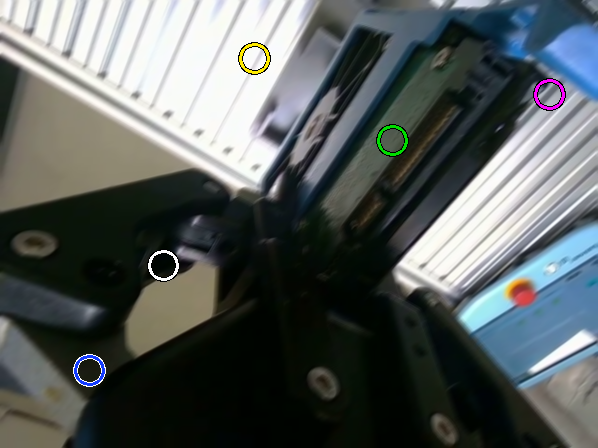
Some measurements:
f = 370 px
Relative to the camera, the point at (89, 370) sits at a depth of 0.061 metres.
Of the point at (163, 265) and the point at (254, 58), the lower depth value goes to the point at (163, 265).
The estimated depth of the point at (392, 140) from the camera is 0.101 metres.
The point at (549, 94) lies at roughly 0.413 metres from the camera.
